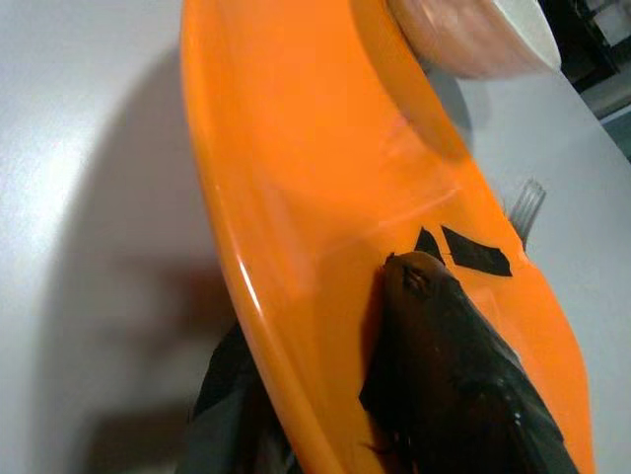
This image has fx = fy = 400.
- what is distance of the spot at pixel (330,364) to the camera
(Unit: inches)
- Around 3 inches
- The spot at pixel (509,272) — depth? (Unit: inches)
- Around 8 inches
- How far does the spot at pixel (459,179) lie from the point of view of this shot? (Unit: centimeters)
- Around 20 centimeters
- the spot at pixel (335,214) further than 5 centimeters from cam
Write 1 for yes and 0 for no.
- 1
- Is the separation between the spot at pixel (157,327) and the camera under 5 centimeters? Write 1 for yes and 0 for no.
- 0
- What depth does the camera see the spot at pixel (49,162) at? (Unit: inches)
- Around 3 inches
